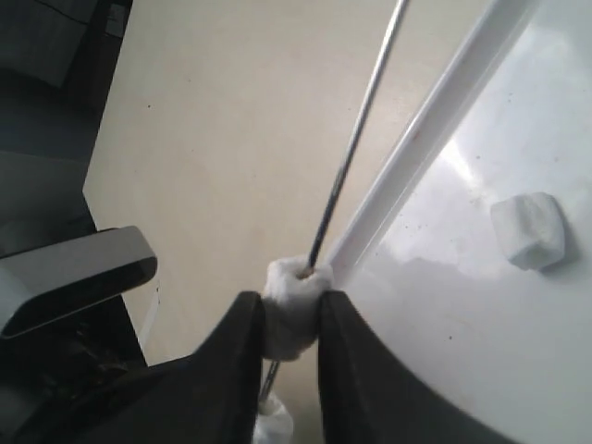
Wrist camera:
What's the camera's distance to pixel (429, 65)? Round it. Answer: 24 centimetres
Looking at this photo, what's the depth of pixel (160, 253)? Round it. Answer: 48 centimetres
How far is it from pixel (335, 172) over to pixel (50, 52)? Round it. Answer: 161 centimetres
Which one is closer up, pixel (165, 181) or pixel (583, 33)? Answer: pixel (583, 33)
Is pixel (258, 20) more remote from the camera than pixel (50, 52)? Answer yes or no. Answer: no
